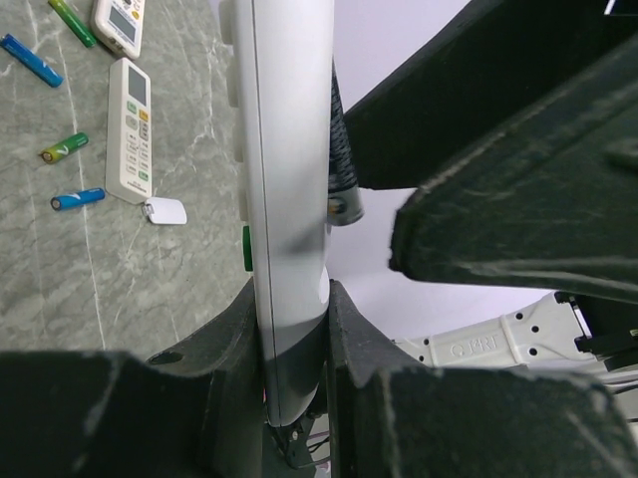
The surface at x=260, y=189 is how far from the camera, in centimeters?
7.8 centimeters.

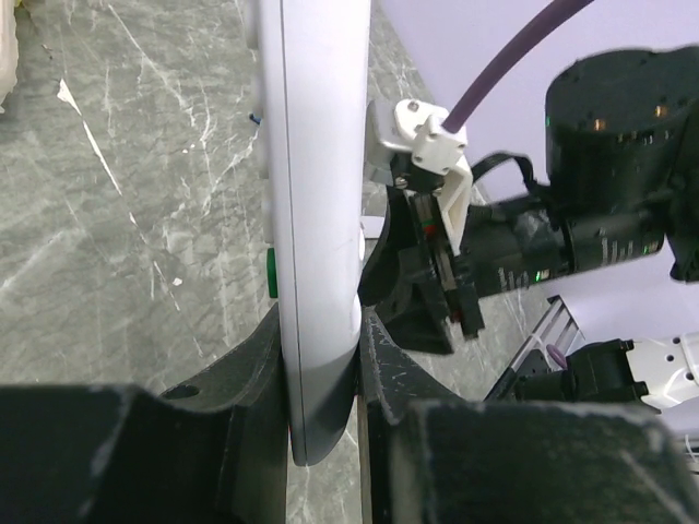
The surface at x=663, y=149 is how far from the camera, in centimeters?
18.3 centimeters.

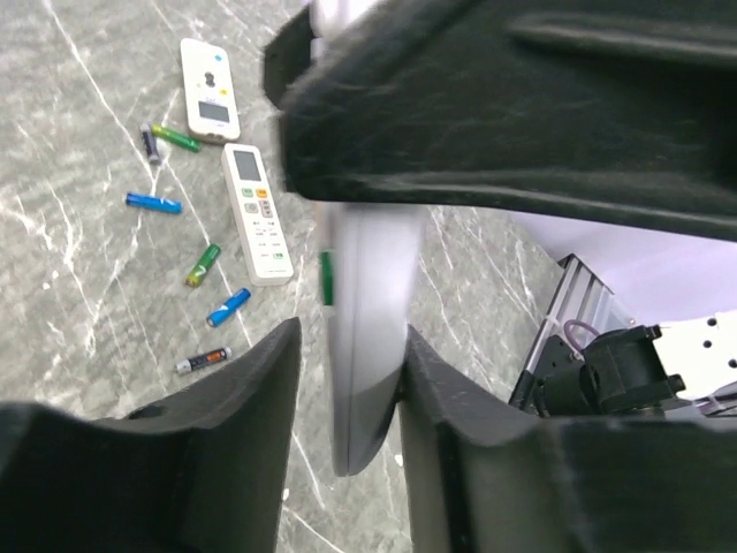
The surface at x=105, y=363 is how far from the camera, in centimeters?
31.2 centimeters.

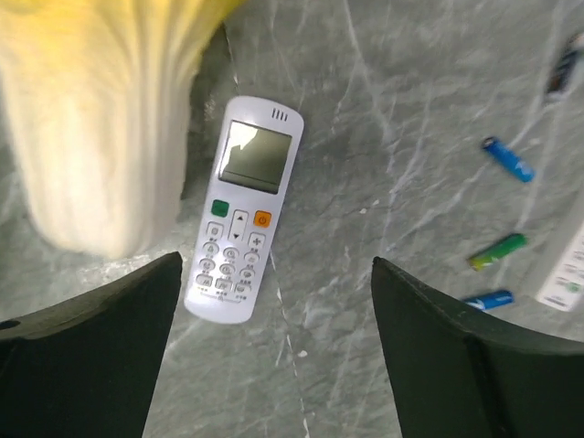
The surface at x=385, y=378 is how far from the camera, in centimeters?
29.7 centimeters.

